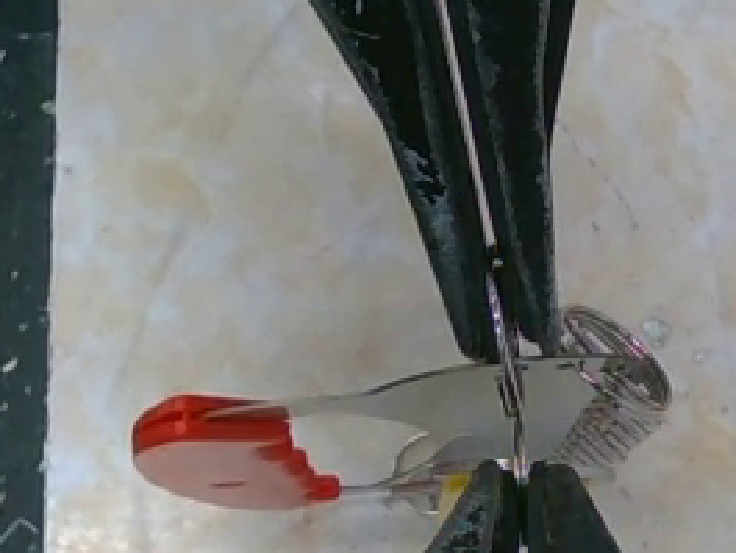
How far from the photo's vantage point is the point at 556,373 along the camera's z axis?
0.146m

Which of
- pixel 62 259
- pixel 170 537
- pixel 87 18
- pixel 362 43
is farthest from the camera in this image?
pixel 87 18

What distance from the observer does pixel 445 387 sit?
0.497ft

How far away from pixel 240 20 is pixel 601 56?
0.107 m

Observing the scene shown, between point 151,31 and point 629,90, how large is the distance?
0.140 m

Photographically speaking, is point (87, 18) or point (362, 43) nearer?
point (362, 43)

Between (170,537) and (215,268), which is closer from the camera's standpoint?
(170,537)

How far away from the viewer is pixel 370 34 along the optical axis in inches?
4.77

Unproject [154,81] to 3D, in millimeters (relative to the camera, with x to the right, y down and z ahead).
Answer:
(-58, -53, 320)

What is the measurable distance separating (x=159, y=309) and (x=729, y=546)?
0.167 meters

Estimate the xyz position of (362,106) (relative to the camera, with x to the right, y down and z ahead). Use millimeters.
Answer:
(-1, -48, 322)

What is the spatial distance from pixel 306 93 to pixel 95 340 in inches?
3.55

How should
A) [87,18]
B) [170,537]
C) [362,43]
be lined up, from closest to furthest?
[362,43]
[170,537]
[87,18]

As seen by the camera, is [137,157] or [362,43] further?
[137,157]

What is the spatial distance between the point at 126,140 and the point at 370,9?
20.6 centimetres

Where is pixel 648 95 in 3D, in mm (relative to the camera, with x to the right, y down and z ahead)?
(86, -55, 328)

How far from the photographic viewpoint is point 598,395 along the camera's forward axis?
0.497 ft

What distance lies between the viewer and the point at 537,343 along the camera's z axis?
15.4cm

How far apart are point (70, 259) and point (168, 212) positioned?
2.8cm

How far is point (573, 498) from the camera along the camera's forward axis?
0.405 feet

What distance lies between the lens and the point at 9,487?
0.979 feet

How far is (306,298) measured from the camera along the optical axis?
304mm

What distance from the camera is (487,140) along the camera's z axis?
0.128 m
